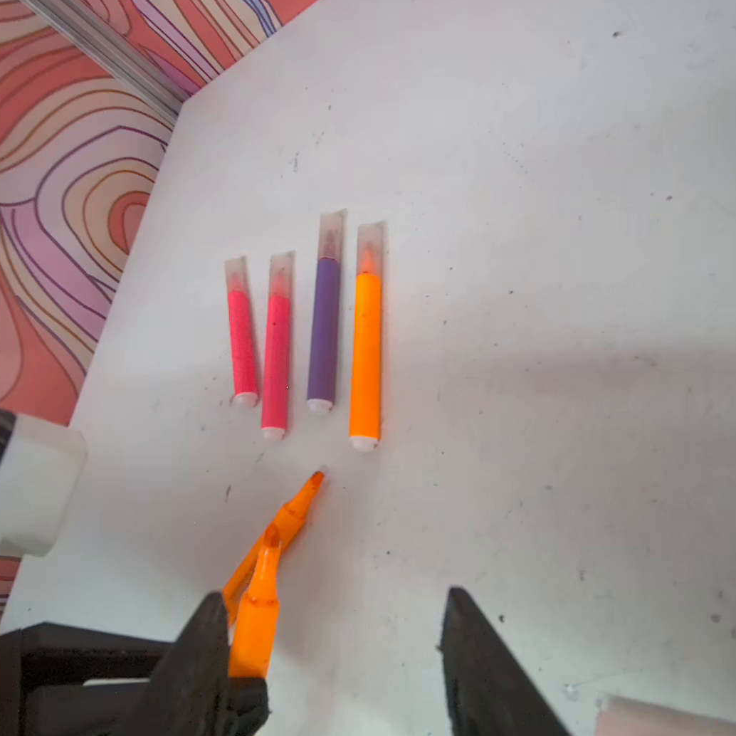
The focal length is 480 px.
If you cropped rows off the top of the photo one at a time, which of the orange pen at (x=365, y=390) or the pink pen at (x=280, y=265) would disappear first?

the pink pen

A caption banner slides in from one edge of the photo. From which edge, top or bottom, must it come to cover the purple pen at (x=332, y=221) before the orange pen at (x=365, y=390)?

top

